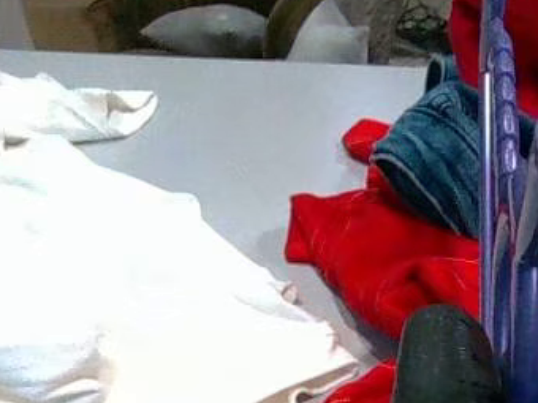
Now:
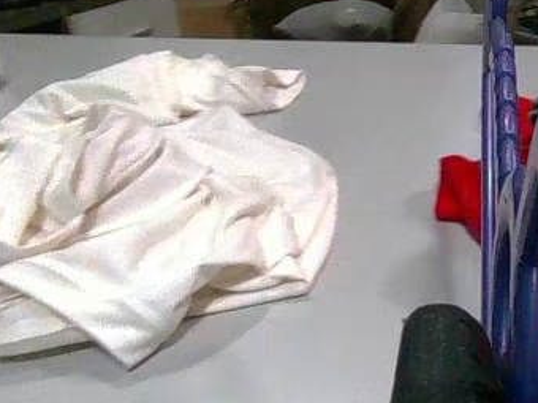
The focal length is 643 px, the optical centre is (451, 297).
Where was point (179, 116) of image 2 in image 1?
[3, 144]
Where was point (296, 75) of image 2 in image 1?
[147, 97]
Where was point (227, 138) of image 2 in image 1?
[56, 171]
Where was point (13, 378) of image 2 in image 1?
out of view
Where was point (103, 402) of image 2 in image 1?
out of view
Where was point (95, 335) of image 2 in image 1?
out of view
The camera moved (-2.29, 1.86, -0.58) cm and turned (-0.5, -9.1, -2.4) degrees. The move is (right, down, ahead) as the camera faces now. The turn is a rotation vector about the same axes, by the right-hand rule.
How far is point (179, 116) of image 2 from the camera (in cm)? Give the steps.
In image 1: (3, 144)
Lens distortion: small
Corrected for the turn = (3, 144) rotated by (0.5, 9.1, 2.4) degrees = (146, 137)
Parallax in x = 146 - 179 = -33 px
Pixels from centre = 146 - 451 = -305 px
Depth = (focal length * move right - pixels from centre * move ahead) / parallax = (643 * (-2.29) - (-305) * (-0.58)) / (-33) = (-1472.47 - 176.9) / (-33) = -1649.37 / (-33) = 50.0 cm
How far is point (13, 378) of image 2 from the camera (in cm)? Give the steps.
In image 1: out of view, so can't triangulate
Depth ≈ 26.0 cm
